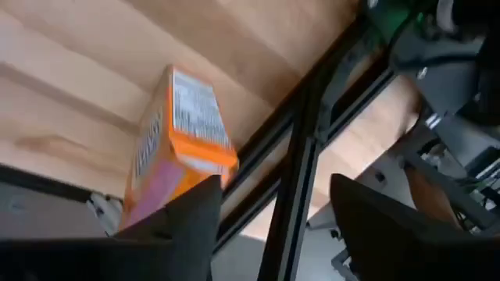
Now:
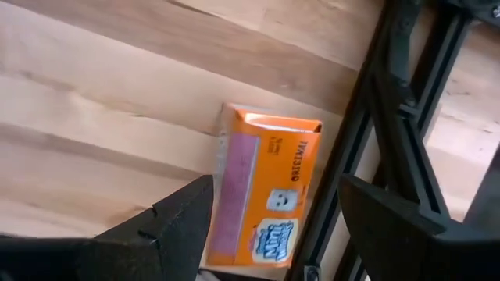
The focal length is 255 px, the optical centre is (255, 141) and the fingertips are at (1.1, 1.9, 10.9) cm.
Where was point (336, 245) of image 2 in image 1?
[236, 197]
